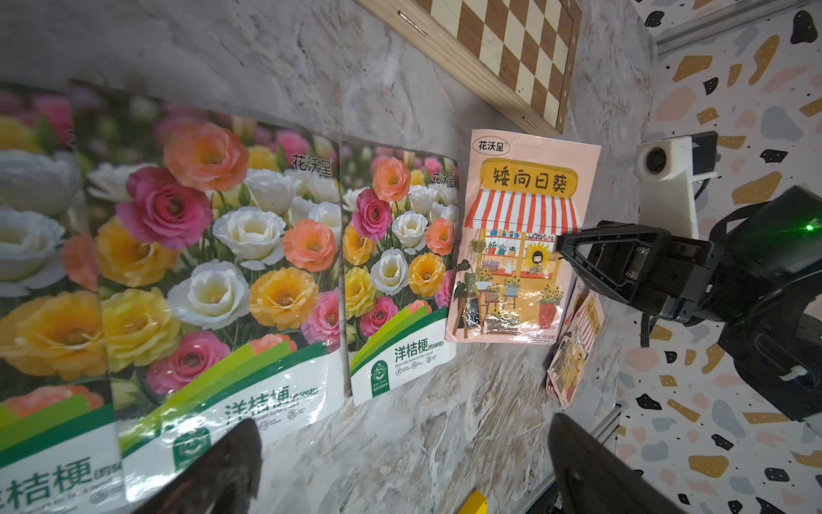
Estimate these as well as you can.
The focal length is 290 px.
**gripper has to go right for the pink shop packet at <518, 240>?
A: No B: Yes**
B: Yes

**What is the remaining forward travel for the fingers to reach the pink shop packet at <518, 240>?
A: 4.7 in B: 2.2 in C: 3.2 in D: 6.9 in**
D: 6.9 in

